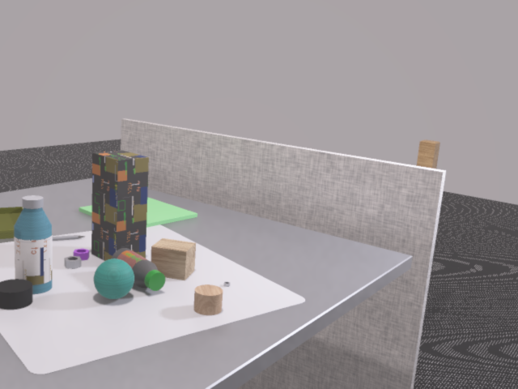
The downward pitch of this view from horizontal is 13 deg.
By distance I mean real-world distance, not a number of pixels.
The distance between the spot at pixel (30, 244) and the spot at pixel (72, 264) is 13.9 cm.
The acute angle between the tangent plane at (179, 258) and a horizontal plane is 90 deg.
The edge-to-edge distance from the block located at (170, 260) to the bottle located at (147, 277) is 1.3 cm.
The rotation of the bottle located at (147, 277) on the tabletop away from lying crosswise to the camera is 49 deg.
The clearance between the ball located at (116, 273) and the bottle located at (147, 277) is 1.1 cm.
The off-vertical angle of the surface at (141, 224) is 0 deg.
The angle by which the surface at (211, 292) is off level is 2 deg.
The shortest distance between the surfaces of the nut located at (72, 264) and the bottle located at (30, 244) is 6.5 cm.
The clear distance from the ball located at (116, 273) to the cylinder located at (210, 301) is 9.5 cm.
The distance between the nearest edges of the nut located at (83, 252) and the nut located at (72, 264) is 1.4 cm.
